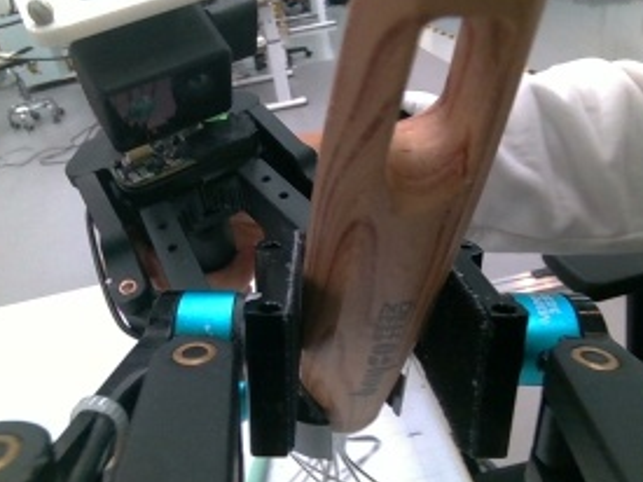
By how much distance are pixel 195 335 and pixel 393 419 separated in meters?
0.36

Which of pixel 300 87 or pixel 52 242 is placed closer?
pixel 52 242

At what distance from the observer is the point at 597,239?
322 millimetres

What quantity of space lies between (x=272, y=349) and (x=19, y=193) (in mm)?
2926

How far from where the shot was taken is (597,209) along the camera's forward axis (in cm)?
31.0

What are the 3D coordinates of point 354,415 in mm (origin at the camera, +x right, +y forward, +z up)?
(8, 126, -43)

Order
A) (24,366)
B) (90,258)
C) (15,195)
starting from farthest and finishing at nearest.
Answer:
(15,195)
(90,258)
(24,366)

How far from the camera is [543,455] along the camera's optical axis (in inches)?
2.98

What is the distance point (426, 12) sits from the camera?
5.5 cm

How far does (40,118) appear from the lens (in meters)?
3.55

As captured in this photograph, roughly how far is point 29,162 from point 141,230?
3227 millimetres

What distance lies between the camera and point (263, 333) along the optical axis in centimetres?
7.5

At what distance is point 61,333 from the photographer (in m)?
0.56

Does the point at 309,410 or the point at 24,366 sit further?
the point at 24,366

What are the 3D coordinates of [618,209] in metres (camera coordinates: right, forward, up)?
(0.180, 0.310, 0.019)

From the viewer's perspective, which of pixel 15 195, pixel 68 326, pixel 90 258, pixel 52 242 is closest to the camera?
pixel 68 326

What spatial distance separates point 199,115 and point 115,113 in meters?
0.03

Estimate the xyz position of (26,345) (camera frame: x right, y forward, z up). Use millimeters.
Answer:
(-326, 551, -115)

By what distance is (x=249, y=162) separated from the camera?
0.18m

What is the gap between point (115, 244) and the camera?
0.521 ft

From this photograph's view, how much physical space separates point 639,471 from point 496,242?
28.3cm

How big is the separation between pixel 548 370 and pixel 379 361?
3.6 cm

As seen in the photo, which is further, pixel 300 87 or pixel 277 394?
pixel 300 87
